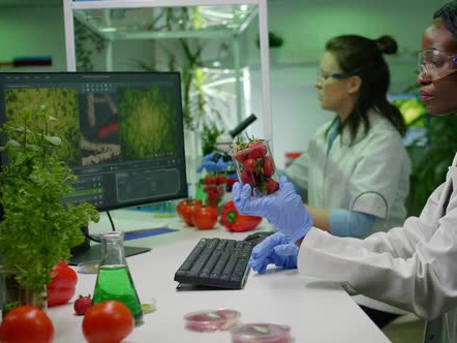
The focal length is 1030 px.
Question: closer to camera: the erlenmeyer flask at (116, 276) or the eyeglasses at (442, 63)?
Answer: erlenmeyer flask

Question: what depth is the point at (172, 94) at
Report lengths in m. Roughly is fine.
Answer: 2.5

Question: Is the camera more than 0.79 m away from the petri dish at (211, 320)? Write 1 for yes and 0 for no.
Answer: 1

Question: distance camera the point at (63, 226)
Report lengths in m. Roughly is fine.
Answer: 1.6

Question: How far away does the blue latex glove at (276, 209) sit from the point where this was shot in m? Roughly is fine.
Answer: 2.1

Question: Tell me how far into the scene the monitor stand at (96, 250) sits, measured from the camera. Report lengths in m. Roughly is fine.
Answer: 2.4

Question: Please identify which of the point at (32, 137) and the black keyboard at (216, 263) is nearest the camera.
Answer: point at (32, 137)

